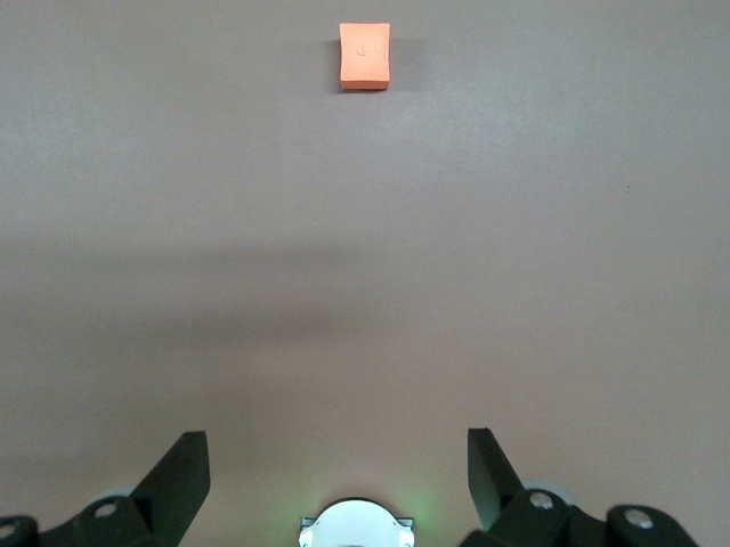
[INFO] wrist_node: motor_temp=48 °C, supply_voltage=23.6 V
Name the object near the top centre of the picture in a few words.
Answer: A small orange block
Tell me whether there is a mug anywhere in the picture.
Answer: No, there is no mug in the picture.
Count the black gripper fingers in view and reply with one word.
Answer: Two
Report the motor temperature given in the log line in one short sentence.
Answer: The motor temperature is 48 °C.
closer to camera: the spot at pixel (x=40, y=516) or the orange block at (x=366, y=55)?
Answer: The orange block at (x=366, y=55)
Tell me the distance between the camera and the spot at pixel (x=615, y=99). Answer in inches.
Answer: Approx. 22.3 in
